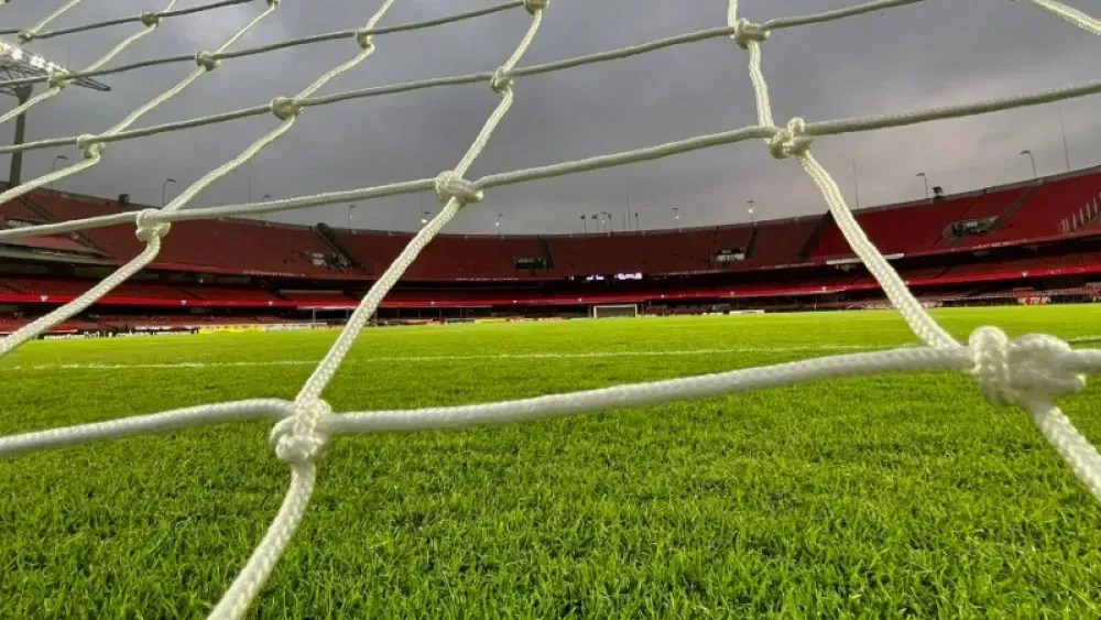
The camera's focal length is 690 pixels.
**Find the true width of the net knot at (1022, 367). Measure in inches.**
0.4 in

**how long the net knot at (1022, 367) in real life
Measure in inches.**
0.7 in

